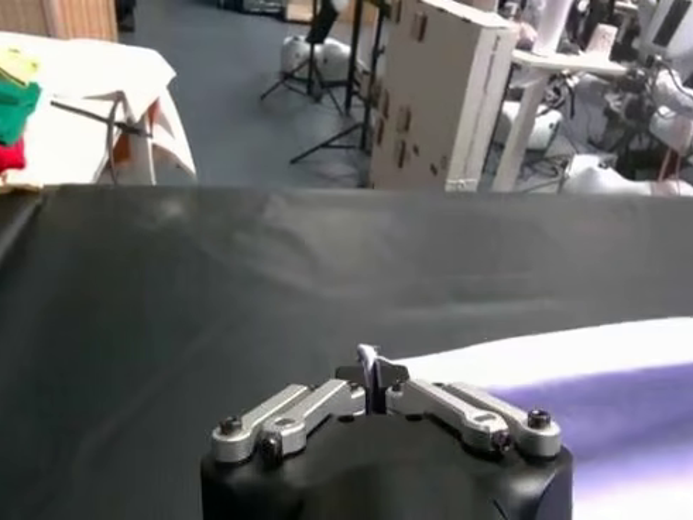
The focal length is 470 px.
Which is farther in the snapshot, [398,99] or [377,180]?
[377,180]

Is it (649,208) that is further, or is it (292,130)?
(292,130)

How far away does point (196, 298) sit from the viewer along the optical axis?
364 mm

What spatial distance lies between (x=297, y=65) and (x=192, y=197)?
339.7cm

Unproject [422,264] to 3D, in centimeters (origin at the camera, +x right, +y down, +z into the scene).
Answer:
(7.1, 0.5, 43.3)

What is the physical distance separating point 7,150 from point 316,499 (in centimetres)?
48.2

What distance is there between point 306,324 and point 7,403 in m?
0.193

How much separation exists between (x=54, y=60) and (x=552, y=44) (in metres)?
1.229

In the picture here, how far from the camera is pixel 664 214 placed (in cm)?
58.4

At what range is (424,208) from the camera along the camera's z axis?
518mm

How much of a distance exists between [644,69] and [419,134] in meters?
0.797

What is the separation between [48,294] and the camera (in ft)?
1.145

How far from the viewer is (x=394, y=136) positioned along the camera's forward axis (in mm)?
1771

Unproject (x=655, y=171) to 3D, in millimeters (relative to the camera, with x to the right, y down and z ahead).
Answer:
(1399, -398, 2063)

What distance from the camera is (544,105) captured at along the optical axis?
2108 millimetres

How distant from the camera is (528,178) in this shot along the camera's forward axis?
8.494 ft

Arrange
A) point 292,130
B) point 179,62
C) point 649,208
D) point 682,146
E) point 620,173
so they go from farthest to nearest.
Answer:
point 179,62
point 292,130
point 620,173
point 682,146
point 649,208

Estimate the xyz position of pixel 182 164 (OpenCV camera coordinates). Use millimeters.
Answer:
(-375, -218, 1065)

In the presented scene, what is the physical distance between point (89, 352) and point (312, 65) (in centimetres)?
318.3

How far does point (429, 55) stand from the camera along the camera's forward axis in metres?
1.412

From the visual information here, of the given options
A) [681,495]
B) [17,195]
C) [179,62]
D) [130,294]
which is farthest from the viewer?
[179,62]

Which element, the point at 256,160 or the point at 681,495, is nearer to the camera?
the point at 681,495

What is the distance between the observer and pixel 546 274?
1.457ft
